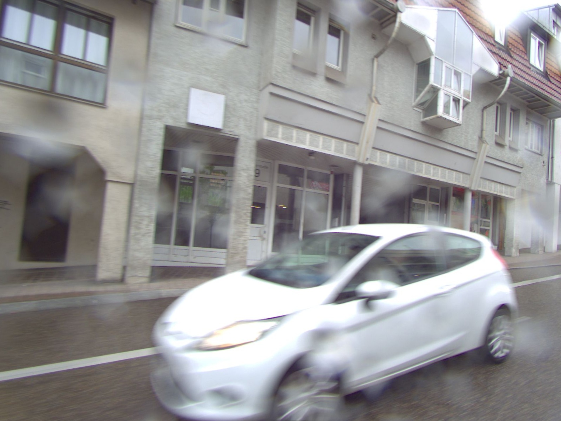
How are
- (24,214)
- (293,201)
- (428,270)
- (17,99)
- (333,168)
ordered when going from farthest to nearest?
(293,201), (333,168), (24,214), (17,99), (428,270)

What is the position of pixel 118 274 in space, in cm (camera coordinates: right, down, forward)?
(-359, 137, 790)

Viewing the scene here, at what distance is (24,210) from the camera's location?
9536 mm

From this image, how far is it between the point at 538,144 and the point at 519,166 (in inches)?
85.9

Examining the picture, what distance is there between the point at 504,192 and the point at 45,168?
1615 centimetres

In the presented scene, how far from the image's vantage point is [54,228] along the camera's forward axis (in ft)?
32.2

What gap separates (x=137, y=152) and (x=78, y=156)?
343cm

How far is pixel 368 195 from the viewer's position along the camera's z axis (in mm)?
14350

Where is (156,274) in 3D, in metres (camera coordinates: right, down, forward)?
(-3.00, 1.51, 8.60)

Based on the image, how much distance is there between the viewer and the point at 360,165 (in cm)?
1069

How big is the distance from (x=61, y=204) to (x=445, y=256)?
395 inches

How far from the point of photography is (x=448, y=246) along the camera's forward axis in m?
3.52

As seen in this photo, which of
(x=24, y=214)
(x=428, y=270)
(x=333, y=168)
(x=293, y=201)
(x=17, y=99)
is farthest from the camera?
(x=293, y=201)

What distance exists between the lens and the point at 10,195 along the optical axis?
9.42m

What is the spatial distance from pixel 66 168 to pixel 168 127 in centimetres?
361

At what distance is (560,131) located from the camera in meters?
17.2

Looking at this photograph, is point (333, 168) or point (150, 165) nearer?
point (150, 165)

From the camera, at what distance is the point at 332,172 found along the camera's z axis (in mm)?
12481

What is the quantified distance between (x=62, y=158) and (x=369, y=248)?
9.32m

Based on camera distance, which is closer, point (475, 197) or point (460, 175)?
point (460, 175)

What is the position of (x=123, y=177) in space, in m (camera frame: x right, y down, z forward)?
(-3.47, -0.70, 7.90)

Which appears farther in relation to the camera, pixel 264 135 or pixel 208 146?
pixel 208 146

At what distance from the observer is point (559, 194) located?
55.4ft
